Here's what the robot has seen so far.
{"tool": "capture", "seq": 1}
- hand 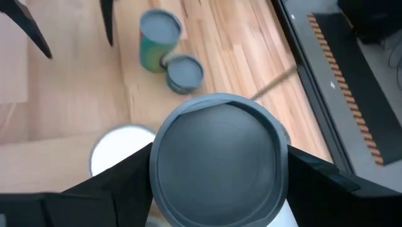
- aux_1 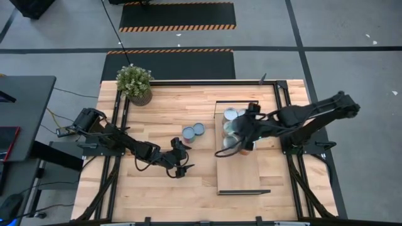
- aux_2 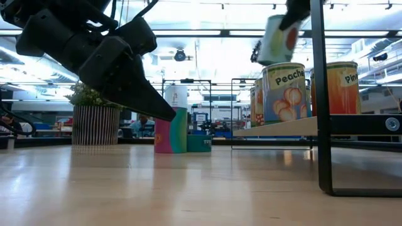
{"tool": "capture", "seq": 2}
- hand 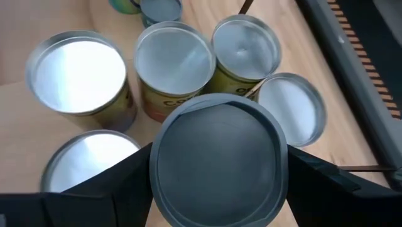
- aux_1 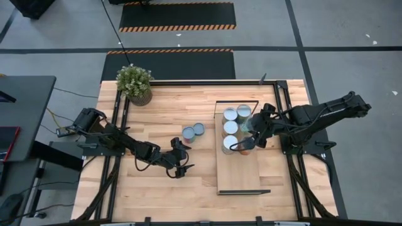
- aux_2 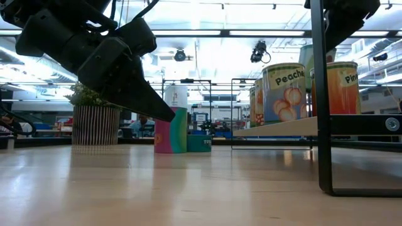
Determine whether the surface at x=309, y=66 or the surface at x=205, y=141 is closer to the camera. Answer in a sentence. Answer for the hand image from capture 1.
Of the surface at x=309, y=66 and the surface at x=205, y=141, the one in front from the camera's view is the surface at x=205, y=141.
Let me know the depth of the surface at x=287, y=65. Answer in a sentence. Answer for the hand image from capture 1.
The surface at x=287, y=65 sits 18.7 inches from the camera.
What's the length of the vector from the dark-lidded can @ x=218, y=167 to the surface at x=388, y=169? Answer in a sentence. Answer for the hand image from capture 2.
The real-world distance between the dark-lidded can @ x=218, y=167 and the surface at x=388, y=169 is approximately 15.9 inches.
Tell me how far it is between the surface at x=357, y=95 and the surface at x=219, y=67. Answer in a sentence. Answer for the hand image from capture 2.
Measured in 3D, the distance from the surface at x=357, y=95 to the surface at x=219, y=67 is 13.0 inches.
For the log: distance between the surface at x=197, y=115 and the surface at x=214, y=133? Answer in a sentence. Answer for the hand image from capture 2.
The distance of the surface at x=197, y=115 from the surface at x=214, y=133 is about 0.5 inches.
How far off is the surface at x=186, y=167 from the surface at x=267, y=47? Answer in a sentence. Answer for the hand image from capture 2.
The direct distance between the surface at x=267, y=47 and the surface at x=186, y=167 works out to 5.9 inches.
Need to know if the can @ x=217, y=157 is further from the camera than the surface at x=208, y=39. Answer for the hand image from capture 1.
no
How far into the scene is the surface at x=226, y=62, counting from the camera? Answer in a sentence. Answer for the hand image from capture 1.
The distance from the camera to the surface at x=226, y=62 is 16.8 inches.
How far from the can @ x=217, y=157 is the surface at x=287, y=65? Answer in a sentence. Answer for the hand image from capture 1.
The direct distance between the surface at x=287, y=65 and the can @ x=217, y=157 works out to 17.5 inches.
